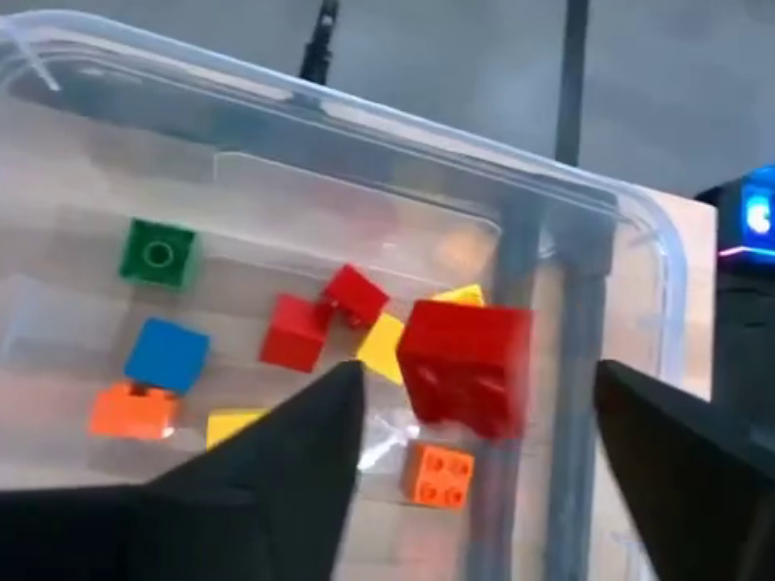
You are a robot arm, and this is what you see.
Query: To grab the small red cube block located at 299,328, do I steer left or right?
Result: left
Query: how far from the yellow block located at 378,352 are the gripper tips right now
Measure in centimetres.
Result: about 18.9 cm
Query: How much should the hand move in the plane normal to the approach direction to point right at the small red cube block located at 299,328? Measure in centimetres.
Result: left by 8.7 cm, down by 6.5 cm
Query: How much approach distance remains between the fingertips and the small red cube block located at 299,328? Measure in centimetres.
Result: about 16.9 cm
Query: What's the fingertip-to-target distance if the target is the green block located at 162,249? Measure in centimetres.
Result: about 22.9 cm
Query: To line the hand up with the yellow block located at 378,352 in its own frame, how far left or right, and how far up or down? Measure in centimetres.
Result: left by 4.3 cm, down by 7.8 cm
